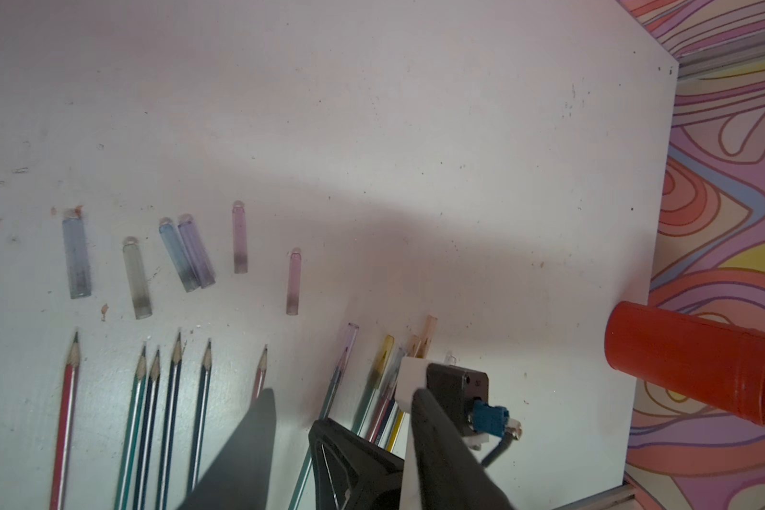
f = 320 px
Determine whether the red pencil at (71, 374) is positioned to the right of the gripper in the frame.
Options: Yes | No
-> No
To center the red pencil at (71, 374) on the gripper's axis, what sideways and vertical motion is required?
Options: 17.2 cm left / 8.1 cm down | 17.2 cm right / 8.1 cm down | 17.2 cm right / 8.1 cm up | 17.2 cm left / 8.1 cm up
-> 17.2 cm left / 8.1 cm down
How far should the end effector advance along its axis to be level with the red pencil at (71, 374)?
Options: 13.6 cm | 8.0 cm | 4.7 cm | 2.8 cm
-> 8.0 cm
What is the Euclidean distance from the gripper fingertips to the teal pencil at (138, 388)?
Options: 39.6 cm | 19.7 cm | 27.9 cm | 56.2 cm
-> 19.7 cm
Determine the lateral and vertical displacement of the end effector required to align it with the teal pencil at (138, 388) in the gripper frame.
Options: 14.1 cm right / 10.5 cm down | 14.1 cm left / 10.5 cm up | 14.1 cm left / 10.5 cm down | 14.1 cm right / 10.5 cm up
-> 14.1 cm left / 10.5 cm down
